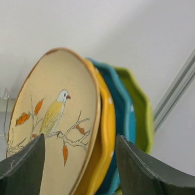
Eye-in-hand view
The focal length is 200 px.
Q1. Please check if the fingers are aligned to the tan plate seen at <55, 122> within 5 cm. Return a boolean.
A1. false

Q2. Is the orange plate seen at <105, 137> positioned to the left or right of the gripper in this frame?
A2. right

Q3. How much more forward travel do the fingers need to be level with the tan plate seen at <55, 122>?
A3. 6.2 cm

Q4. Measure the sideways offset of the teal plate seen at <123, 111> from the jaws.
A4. right by 4.4 cm

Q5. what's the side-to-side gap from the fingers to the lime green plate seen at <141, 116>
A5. right by 6.7 cm

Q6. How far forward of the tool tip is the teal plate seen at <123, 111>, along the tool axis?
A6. 5.5 cm

